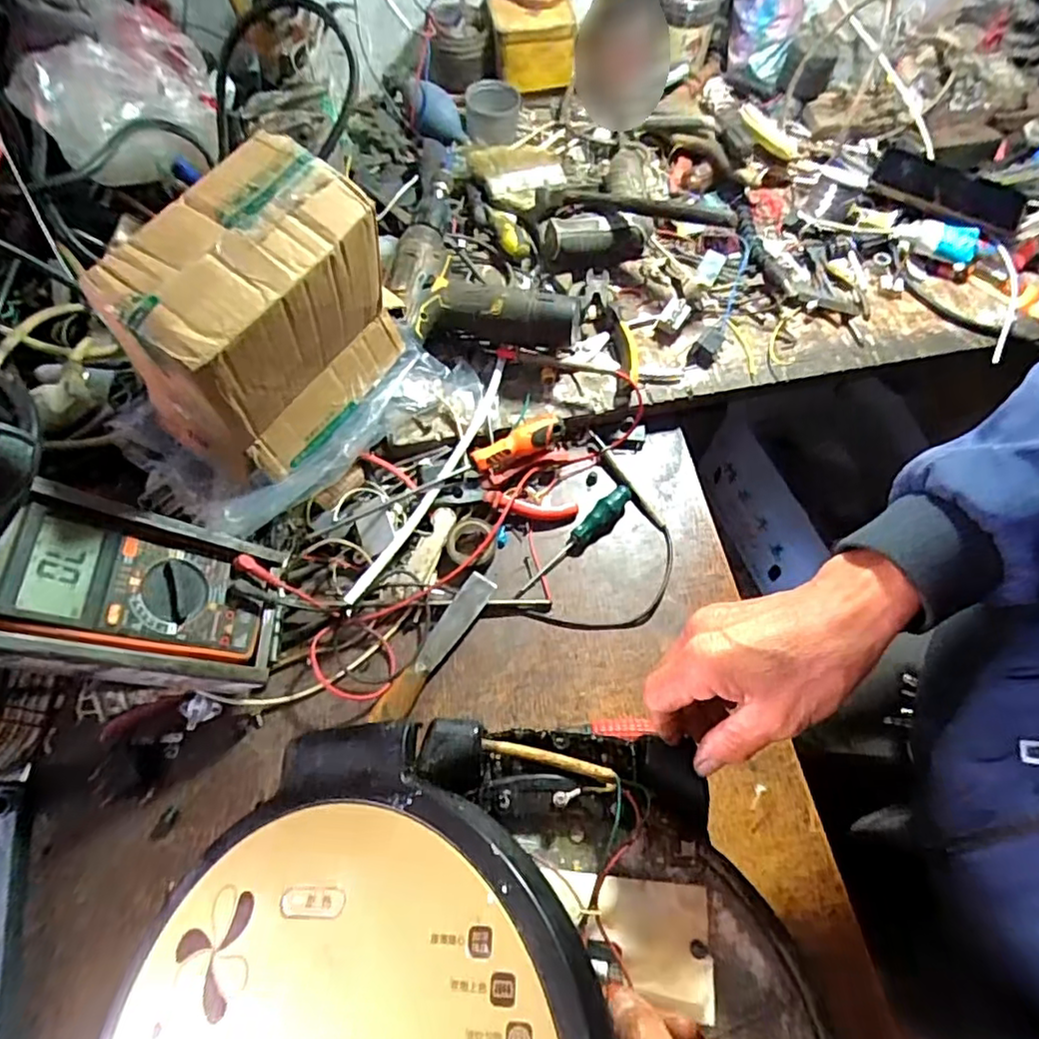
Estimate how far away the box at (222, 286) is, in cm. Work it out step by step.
Edge pixels: (148, 393), (375, 211)
Physical span across the view ≈ 22.2 cm
Span in pixels = √((375 − 148)² + (393 − 211)²) = 291 px
Focal length ≈ 610 px
Depth = focal length × physical span / span in pixels = 610 × 22.2 / 291 = 46.5 cm
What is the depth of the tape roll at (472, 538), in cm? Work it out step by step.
Edge pixels: (444, 545), (494, 545)
Physical span across the view ≈ 4.3 cm
Span in pixels = 494 − 444 = 50 px
Depth = focal length × physical span / span in pixels = 610 × 4.3 / 50 = 52.5 cm
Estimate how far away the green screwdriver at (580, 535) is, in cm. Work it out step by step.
Edge pixels: (622, 484), (519, 598)
Physical span across the view ≈ 13.6 cm
Span in pixels = √((622 − 519)² + (598 − 484)²) = 154 px
Depth = focal length × physical span / span in pixels = 610 × 13.6 / 154 = 53.9 cm
